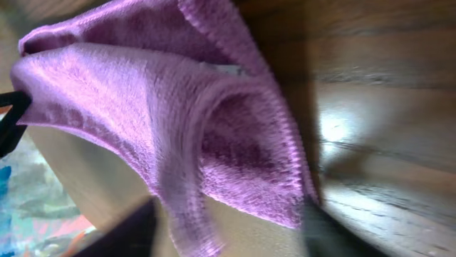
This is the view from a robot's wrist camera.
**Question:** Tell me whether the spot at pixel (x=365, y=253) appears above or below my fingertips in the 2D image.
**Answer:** The spot at pixel (x=365, y=253) appears below the fingertips in the 2D image.

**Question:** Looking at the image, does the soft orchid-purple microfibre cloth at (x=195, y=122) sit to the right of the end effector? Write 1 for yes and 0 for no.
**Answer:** 0

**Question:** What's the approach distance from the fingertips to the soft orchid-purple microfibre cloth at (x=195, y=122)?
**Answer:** Estimated 0.3 inches.

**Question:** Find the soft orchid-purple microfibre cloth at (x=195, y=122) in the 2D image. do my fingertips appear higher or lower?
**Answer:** In the 2D image, the fingertips appear lower than the soft orchid-purple microfibre cloth at (x=195, y=122).

